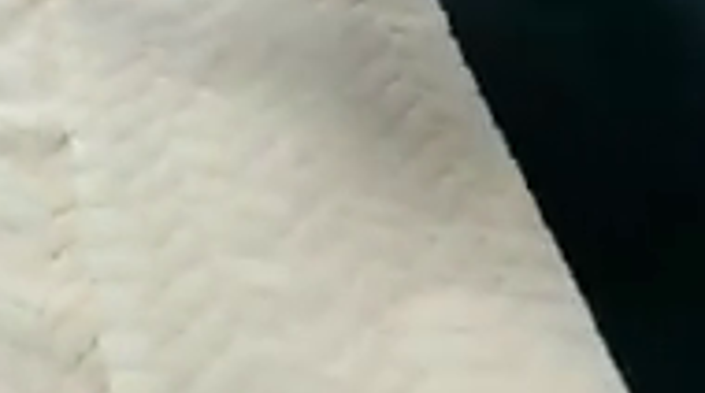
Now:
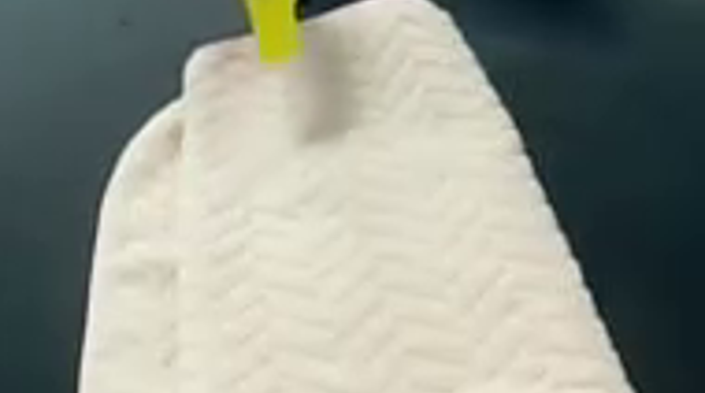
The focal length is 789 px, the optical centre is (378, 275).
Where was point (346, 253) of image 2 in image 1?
[281, 137]
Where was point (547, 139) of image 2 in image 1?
[455, 20]
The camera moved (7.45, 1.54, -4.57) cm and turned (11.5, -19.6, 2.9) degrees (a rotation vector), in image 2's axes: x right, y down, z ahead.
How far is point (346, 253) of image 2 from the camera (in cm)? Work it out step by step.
In image 1: (281, 137)
Lens distortion: small
Corrected for the turn = (281, 137) rotated by (-11.5, 19.6, -2.9) degrees = (552, 295)
Parallax in x = 552 - 346 = 206 px
Pixels from centre = 552 - 378 = 174 px
Depth = (focal length · move right - pixels from centre · move ahead) / parallax = (789 · 7.45 - 174 · (-4.57)) / 206 = (5878.05 - (-795.18)) / 206 = 6673.23 / 206 = 32.4 cm
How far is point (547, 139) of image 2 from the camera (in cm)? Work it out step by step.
In image 1: (455, 20)
Lens distortion: too large to triangulate
Depth by eye ≈ 41.9 cm
